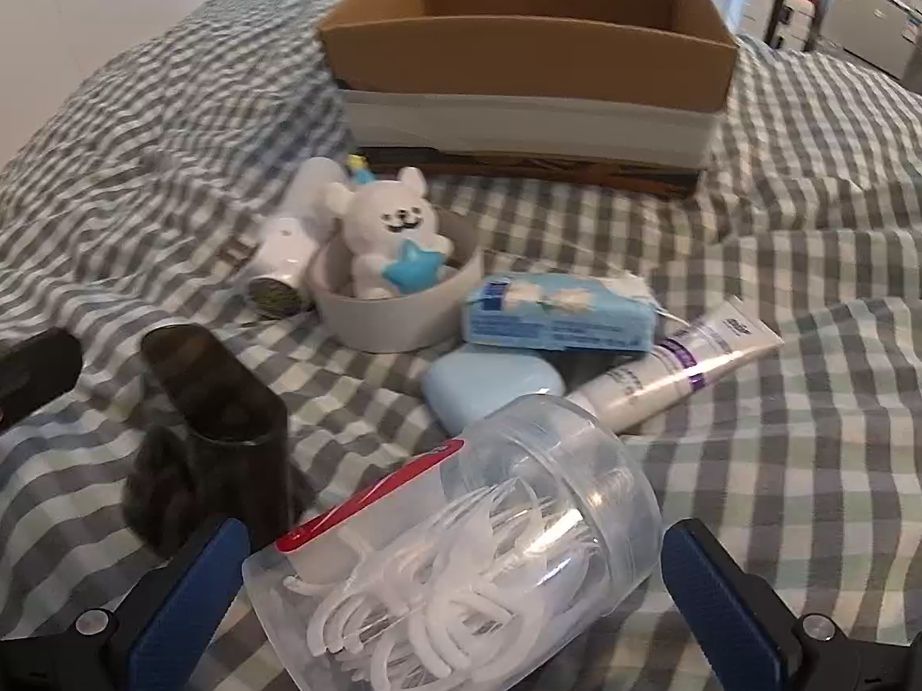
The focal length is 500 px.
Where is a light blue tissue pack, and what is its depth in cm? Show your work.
Location: (558, 312)
Opposite edges: (464, 310), (657, 316)
Apparent size = sqrt((657 - 464)^2 + (316 - 310)^2) = 193 px
Real size: about 7.5 cm
Distance from the camera = focal length * real size / apparent size = 500 * 7.5 / 193 = 19.4 cm
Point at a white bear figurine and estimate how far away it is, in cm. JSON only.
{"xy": [400, 225], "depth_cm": 21.8}
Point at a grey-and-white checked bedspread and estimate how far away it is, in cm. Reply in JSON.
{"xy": [818, 479], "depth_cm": 11.3}
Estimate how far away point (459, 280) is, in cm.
20.9
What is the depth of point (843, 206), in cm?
21.1
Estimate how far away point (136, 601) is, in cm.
6.5
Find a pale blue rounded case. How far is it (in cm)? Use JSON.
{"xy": [491, 384], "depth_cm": 18.6}
